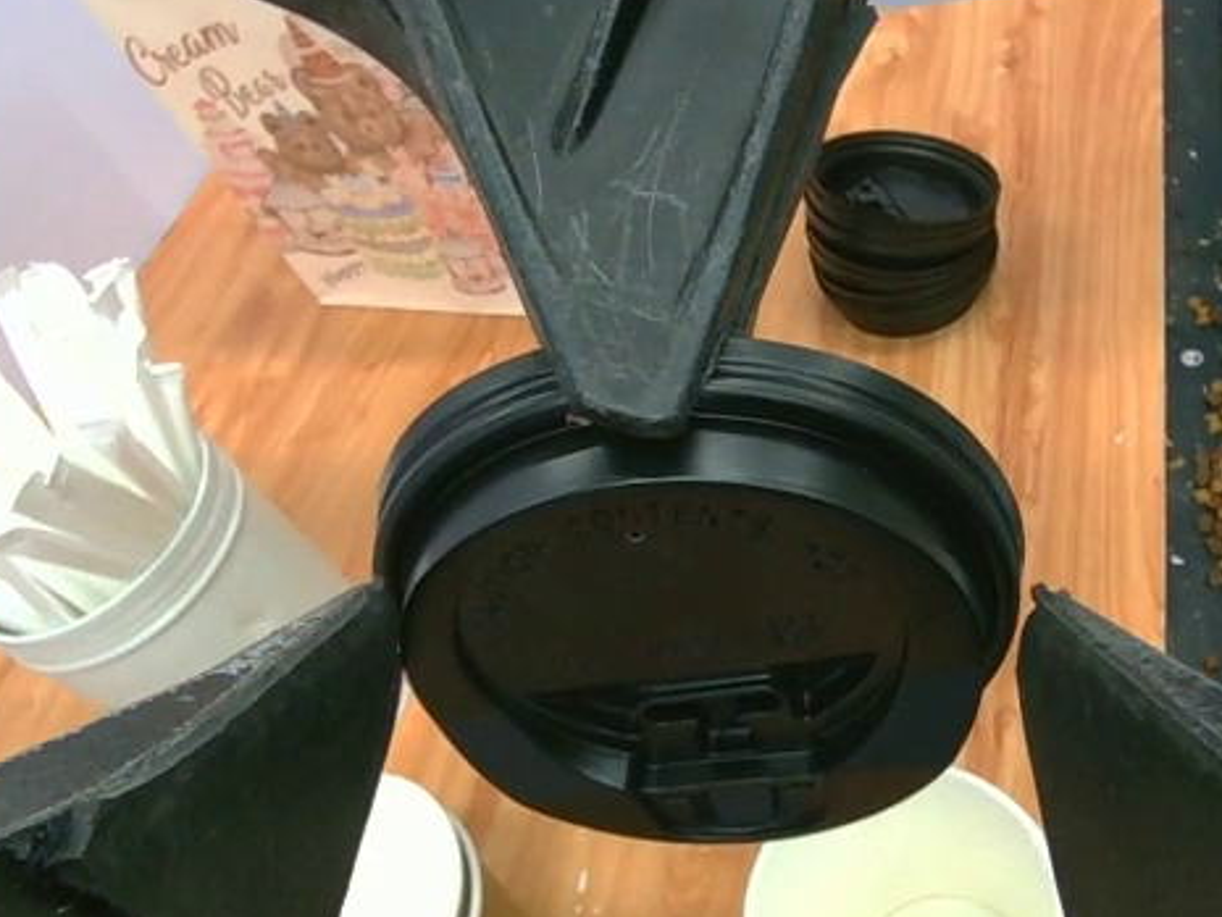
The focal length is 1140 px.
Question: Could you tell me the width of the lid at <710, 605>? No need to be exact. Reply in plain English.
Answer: For the lid at <710, 605>, the width is 3 inches.

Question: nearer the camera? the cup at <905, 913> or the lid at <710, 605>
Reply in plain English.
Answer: When the cup at <905, 913> and the lid at <710, 605> are compared by distance to the camera, the closer is the lid.

